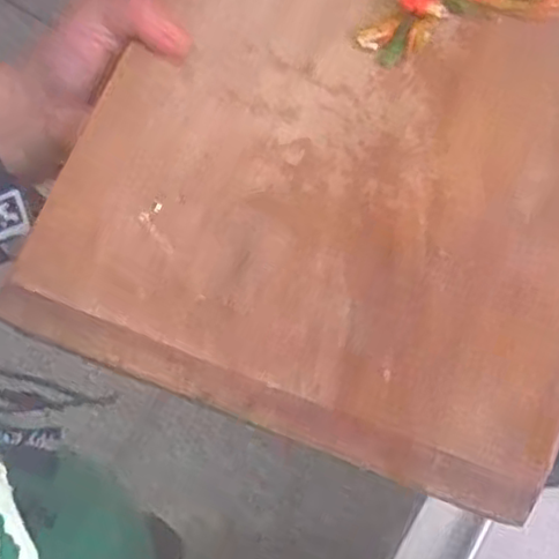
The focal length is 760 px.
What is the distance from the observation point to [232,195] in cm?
34.6

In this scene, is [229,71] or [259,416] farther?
[229,71]

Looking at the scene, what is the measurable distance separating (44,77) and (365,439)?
0.786 ft

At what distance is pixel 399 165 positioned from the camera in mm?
343

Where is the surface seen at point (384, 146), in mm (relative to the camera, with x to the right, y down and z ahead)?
(48, -62, 347)

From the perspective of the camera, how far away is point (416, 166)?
1.122 ft

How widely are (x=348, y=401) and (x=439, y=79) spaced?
6.27 inches

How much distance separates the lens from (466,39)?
0.36 meters

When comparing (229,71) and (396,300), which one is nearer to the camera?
(396,300)

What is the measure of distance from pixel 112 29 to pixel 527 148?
0.20 m

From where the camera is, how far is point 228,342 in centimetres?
32.4

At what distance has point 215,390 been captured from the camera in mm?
320

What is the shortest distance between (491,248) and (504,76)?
0.09 meters

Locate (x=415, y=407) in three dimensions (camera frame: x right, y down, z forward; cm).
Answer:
(5.6, 5.2, 31.1)

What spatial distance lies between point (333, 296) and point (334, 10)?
0.14 metres

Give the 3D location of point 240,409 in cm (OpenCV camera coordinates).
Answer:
(-1.6, 5.4, 31.9)

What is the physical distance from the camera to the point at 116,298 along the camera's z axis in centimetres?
33.3

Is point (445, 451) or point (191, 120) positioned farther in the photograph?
point (191, 120)

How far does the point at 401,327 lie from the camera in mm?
318

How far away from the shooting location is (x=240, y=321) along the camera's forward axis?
0.33 meters

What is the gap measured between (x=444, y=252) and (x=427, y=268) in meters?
0.01
